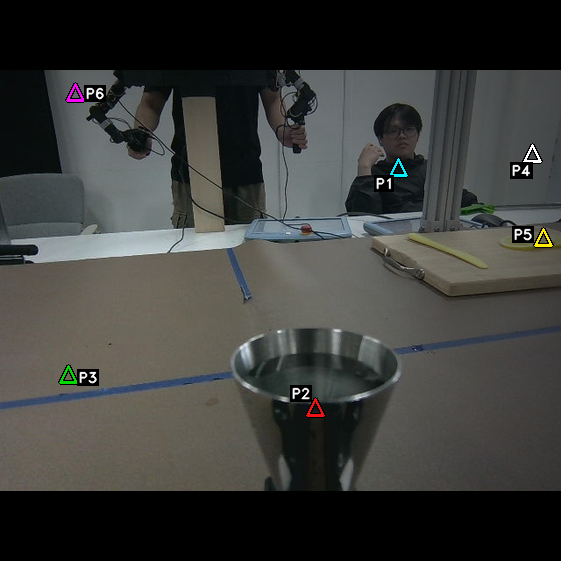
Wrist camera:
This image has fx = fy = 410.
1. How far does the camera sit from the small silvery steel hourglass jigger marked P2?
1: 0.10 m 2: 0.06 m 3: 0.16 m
3
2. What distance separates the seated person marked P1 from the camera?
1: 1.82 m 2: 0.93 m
1
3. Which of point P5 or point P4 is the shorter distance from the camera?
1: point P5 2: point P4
1
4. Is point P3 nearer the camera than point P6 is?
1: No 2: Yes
2
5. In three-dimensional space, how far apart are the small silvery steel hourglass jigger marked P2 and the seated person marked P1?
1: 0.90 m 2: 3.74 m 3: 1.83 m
3
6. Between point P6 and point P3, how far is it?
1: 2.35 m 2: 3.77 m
1
